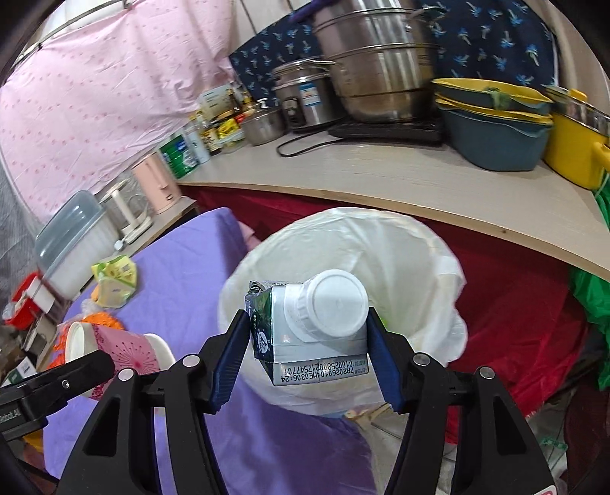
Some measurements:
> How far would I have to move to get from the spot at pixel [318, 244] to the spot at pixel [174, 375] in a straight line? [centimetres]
30.3cm.
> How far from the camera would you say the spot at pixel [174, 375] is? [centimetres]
6.4cm.
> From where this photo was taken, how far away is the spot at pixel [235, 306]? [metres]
0.258m.
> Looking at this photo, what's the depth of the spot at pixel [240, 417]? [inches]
7.3in.
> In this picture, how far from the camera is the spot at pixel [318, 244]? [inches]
14.0in.
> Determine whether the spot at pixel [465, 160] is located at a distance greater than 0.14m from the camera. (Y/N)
Y.
